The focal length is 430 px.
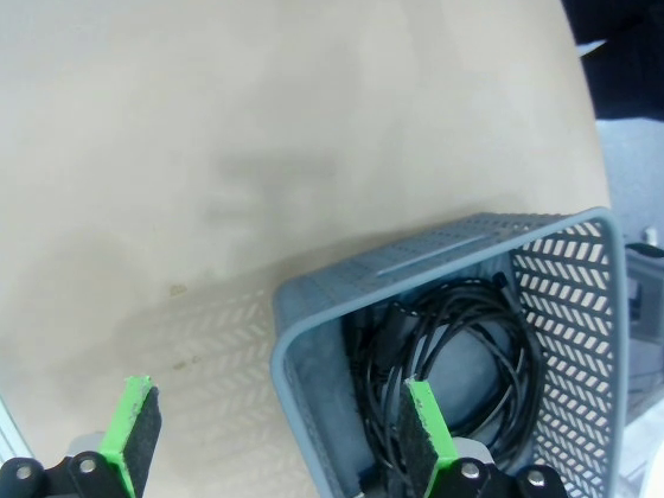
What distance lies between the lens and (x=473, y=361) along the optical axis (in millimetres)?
354

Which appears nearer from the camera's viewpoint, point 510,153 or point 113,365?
point 113,365

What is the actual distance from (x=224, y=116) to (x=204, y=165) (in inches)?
1.47

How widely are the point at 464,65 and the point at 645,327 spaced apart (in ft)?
4.146

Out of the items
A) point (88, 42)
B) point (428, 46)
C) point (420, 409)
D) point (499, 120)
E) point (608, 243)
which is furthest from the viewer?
point (499, 120)

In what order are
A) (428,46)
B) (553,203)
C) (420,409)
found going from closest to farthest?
(420,409)
(428,46)
(553,203)

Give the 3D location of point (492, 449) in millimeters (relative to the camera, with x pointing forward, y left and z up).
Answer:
(329, -141, -172)

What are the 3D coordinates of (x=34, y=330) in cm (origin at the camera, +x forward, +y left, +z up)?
(27.6, 23.1, -6.0)

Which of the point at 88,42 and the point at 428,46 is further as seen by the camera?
the point at 428,46

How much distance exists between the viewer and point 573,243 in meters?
0.268

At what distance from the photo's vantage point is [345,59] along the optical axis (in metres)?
0.302

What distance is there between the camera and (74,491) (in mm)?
75

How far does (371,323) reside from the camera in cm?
31.5

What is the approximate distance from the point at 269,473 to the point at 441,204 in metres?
0.266

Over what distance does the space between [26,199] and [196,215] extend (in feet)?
0.443

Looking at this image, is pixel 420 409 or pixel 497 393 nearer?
pixel 420 409

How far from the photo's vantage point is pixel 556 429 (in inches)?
13.37

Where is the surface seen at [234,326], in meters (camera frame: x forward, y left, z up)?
(0.310, 0.072, -0.057)

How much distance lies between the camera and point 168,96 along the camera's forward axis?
279 millimetres

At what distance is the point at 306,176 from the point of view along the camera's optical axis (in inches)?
12.11

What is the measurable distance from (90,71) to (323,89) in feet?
0.568

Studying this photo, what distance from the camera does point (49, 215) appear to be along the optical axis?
270mm

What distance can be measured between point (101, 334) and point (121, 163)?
0.422ft
